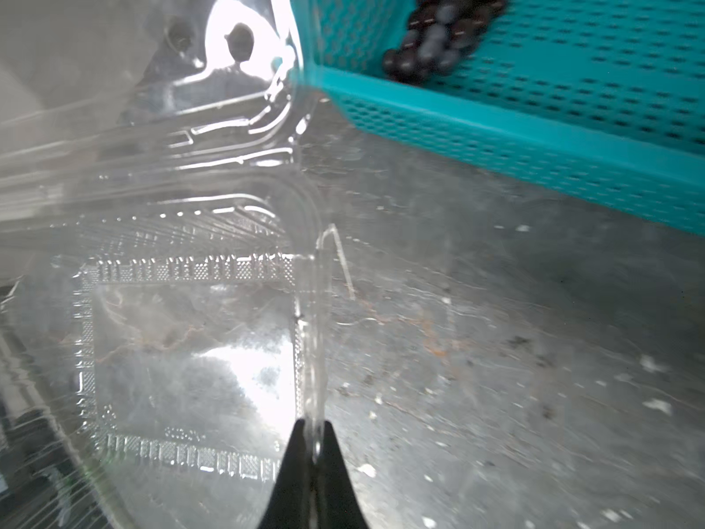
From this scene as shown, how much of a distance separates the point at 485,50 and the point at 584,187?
0.478 feet

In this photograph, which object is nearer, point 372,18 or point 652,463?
point 652,463

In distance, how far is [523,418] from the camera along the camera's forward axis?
230mm

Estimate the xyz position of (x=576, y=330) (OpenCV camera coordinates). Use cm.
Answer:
(15.9, 4.4, 23.5)

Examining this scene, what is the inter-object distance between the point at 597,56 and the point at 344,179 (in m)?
0.22

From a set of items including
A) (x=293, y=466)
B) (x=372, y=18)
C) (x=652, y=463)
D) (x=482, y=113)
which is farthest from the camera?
(x=372, y=18)

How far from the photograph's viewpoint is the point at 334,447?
79 mm

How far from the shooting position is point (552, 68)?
266mm

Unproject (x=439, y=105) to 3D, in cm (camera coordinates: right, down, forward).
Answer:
(4.6, -8.1, 17.0)

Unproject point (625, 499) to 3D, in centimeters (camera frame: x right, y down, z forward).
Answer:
(17.3, 14.0, 21.5)

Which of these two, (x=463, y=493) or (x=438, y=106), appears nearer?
(x=438, y=106)

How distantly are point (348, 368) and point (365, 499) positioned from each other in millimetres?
195

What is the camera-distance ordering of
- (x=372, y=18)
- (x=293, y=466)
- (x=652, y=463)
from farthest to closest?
(x=372, y=18), (x=652, y=463), (x=293, y=466)

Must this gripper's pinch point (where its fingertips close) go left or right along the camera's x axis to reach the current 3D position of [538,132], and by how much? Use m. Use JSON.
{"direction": "right", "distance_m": 0.101}

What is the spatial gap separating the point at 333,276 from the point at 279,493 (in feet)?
0.69

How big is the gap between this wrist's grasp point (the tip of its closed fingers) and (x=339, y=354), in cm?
16.5

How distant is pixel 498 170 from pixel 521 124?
0.10 m

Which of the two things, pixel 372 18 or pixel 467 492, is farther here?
pixel 372 18

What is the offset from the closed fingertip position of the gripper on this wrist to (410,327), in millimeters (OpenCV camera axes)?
(57, -2, 159)

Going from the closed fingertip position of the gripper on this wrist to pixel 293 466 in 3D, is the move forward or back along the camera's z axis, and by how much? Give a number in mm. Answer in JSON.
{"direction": "back", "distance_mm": 23}

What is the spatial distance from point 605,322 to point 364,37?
10.76 inches

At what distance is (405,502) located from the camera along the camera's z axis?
0.23 m

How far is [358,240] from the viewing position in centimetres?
27.3

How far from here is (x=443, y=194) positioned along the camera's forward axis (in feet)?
0.88

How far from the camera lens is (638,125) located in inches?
9.79

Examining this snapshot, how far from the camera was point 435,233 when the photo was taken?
10.36 inches

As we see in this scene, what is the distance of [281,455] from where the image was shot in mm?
156
